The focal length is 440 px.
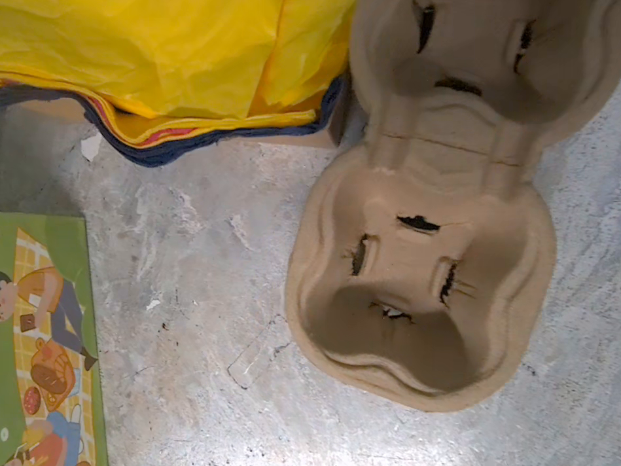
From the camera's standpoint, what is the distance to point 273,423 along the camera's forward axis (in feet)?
0.933

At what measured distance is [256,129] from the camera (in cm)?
22.7

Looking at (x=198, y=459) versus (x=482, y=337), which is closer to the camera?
(x=482, y=337)

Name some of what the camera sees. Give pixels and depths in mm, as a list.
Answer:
- brown moulded-pulp two-cup carrier [432, 216]: 228 mm

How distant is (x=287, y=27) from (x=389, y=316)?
6.00 inches

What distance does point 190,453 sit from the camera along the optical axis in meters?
0.291

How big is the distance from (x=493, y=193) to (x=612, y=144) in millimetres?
110

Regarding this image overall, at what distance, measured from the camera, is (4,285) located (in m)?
0.224

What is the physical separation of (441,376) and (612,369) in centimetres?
12.2

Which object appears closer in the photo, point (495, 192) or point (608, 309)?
point (495, 192)

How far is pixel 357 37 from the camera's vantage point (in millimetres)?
206

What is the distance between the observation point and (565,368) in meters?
0.266

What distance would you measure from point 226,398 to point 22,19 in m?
0.247

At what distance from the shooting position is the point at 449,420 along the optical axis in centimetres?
27.2

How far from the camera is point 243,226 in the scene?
0.286 meters

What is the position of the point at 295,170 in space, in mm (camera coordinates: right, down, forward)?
(-11, -36, 283)

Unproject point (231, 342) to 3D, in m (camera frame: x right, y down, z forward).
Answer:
(-0.053, 0.069, 0.287)

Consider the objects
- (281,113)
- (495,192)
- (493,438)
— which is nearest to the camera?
(495,192)
